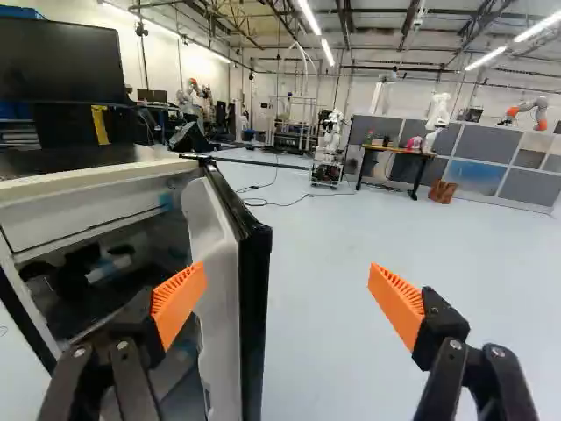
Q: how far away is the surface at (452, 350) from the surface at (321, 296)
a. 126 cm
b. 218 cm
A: a. 126 cm
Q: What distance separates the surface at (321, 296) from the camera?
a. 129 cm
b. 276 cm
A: a. 129 cm
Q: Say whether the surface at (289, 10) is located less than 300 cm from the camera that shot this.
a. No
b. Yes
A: a. No
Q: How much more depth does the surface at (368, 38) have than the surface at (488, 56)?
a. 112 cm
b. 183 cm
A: b. 183 cm
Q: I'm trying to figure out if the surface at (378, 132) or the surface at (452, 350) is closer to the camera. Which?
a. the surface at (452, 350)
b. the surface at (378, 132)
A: a. the surface at (452, 350)
